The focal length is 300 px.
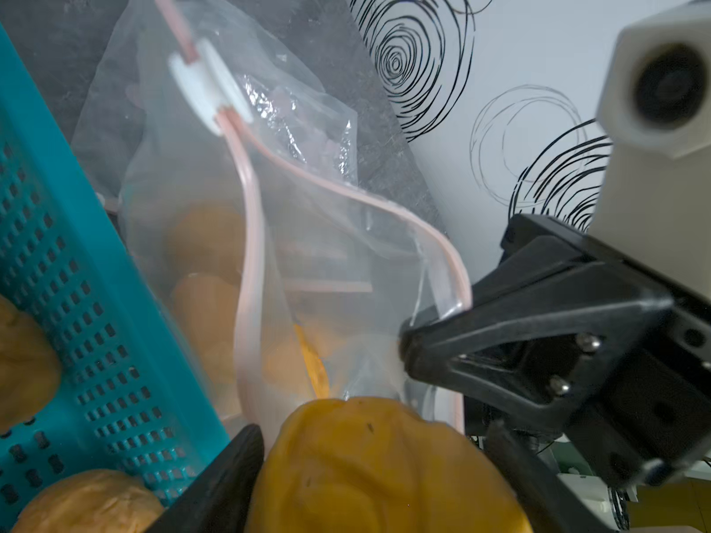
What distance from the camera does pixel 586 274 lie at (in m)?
0.10

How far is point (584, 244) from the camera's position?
123 millimetres

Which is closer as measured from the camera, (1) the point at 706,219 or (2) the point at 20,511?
(1) the point at 706,219

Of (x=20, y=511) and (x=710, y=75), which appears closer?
(x=710, y=75)

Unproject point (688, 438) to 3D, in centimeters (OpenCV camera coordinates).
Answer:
(11.4, 5.5, 9.5)

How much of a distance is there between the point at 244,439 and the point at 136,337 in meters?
0.09

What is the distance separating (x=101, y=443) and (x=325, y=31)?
0.58m

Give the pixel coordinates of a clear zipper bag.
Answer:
(317,258)

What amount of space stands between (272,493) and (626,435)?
0.13 metres

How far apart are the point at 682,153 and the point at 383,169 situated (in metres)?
0.45

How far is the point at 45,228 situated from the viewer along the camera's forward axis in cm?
14.3

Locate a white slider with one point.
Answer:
[206,88]

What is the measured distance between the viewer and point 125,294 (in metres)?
0.14

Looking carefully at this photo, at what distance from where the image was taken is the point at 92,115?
242 millimetres

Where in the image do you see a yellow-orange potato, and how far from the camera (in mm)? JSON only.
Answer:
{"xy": [377, 475], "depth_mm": 74}

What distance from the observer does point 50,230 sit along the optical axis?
14.1cm

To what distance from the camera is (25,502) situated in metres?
0.17

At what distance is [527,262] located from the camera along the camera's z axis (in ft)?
0.39

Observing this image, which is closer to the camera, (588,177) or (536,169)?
(588,177)

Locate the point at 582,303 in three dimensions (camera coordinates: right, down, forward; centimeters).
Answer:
(7.8, 1.2, 9.7)
